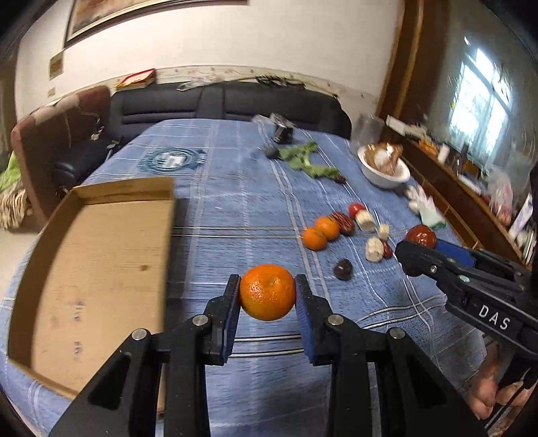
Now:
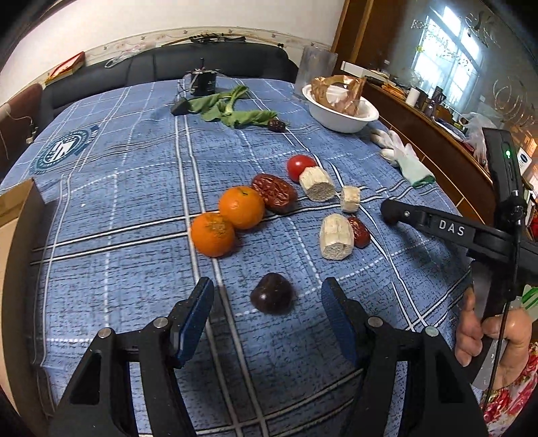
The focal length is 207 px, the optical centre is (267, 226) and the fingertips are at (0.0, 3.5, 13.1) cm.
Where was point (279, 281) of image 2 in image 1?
[348, 264]
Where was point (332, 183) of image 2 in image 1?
[374, 222]
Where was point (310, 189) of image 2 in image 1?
[362, 224]
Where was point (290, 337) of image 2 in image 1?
[350, 292]
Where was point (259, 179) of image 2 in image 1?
[335, 214]
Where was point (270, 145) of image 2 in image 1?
[337, 194]
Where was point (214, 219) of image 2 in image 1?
[318, 231]
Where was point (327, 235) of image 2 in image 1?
[369, 247]
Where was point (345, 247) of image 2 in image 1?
[379, 255]
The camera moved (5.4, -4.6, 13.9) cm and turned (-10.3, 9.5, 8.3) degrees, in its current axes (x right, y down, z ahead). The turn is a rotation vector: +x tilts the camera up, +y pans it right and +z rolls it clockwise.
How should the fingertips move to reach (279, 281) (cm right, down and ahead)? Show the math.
Match in image 1: (348, 264)
Lens distortion: small
Without the rotation = (348, 264) rotated by (10.3, -9.5, -8.3) degrees = (312, 217)
Shift in y = 217 - 281 = -64 px
Pixels from centre = 217 - 226 = -9 px
Depth = (focal length · move down - pixels from centre · move ahead) / shift = (207 · (-4.6) - (-9) · 13.9) / (-64) = (-952.2 - (-125.1)) / (-64) = -827.1 / (-64) = 12.9 cm
Right of the camera = (x - centre x) · depth / focal length = (279 - 267) · 12.9 / 207 = 0.7 cm
Down from the camera = (y - centre y) · depth / focal length = (281 - 226) · 12.9 / 207 = 3.4 cm
Offset = (right, down, depth) - fingertips = (0.7, 3.4, 12.9) - (0.0, 3.5, 13.1) = (0.7, -0.1, -0.2) cm
Between the fingers? yes
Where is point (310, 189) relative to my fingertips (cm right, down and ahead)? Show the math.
Match in image 1: (362, 224)
Lens distortion: too large to triangulate
Estimated depth ≈ 19.0 cm
Right of the camera = (x - centre x) · depth / focal length = (310 - 267) · 19.0 / 207 = 3.9 cm
Down from the camera = (y - centre y) · depth / focal length = (189 - 226) · 19.0 / 207 = -3.4 cm
Offset = (right, down, depth) - fingertips = (3.9, -3.4, 19.0) - (0.0, 3.5, 13.1) = (3.9, -6.9, 5.9) cm
Between the fingers? no
